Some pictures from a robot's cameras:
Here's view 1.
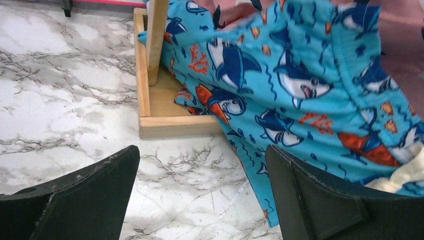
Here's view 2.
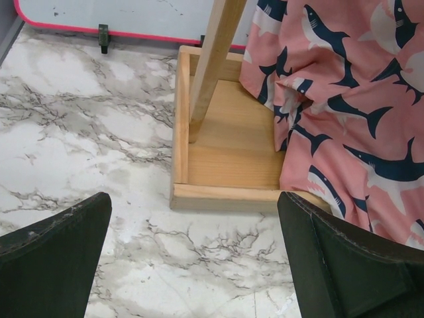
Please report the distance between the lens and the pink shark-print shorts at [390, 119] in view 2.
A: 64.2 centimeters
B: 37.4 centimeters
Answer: B
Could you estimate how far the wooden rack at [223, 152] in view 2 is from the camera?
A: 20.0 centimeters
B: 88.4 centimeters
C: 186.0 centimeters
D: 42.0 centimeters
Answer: D
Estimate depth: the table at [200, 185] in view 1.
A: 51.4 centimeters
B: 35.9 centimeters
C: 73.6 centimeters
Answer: B
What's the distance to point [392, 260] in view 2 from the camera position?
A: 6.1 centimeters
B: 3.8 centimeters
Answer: A
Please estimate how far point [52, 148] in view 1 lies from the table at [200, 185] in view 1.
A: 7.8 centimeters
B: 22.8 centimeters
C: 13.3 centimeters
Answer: B
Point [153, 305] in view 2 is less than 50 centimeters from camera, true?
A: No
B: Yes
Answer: B
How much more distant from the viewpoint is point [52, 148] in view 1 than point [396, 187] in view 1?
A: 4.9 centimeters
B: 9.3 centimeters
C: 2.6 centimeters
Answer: B
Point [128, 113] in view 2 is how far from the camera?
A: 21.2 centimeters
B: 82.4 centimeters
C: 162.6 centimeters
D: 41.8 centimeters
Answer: D
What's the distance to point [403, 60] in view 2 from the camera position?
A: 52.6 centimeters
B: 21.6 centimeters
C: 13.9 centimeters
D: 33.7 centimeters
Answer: D
